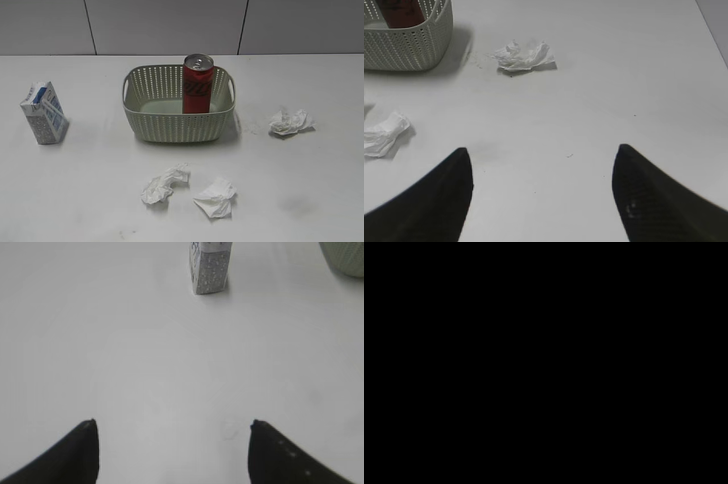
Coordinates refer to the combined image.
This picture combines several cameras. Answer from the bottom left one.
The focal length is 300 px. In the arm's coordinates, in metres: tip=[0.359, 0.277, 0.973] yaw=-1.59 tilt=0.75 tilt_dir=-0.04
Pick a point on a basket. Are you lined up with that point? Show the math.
Basket: at (345, 249)
Going straight down, the gripper lands at: (166, 472)
Offset right in the picture ≈ 0.219 m
Offset up in the picture ≈ 0.261 m
Picture right, in the arm's axes = (cos(yaw), sin(yaw)) = (cos(-1.59), sin(-1.59)) = (-0.019, -1.000)
Picture up, in the arm's axes = (-sin(yaw), cos(yaw)) = (1.000, -0.019)
Move = offset right × picture right + offset up × picture up = 0.219 × (-0.019, -1.000) + 0.261 × (1.000, -0.019) = (0.257, -0.224) m
Target = tip + move = (0.359, 0.277) + (0.257, -0.224) = (0.616, 0.053) m
Length of the move = √(0.257² + (-0.224)²) = 0.341 m
Lined up (within 0.02 m)? 0.341 ≥ 0.02, so no
